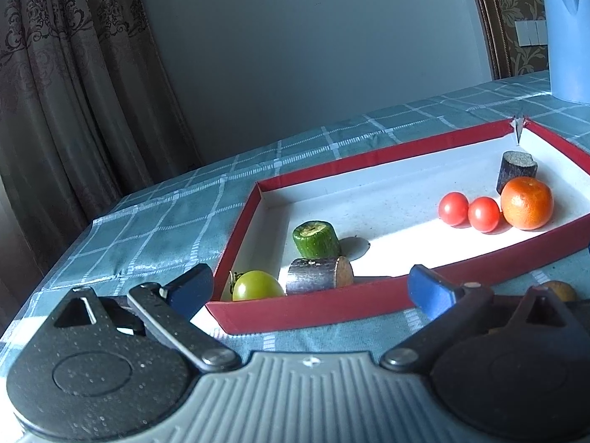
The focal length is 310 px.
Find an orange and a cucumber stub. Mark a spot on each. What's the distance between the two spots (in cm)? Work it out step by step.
Orange: at (526, 202), depth ≈ 18.4 cm
Cucumber stub: at (316, 239), depth ≈ 22.6 cm
Gap across the image ≈ 15.2 cm
Depth gap = 22.6 - 18.4 = 4.2 cm
Distance = sqrt(gap across the image^2 + depth gap^2) = sqrt(15.2^2 + 4.2^2) = 15.8 cm
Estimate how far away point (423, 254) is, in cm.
21.5
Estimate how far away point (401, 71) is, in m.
1.034
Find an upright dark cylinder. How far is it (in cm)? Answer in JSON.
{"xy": [515, 172], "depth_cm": 22.2}
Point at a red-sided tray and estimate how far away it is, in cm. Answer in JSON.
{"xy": [302, 312], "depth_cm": 17.7}
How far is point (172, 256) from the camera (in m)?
0.315
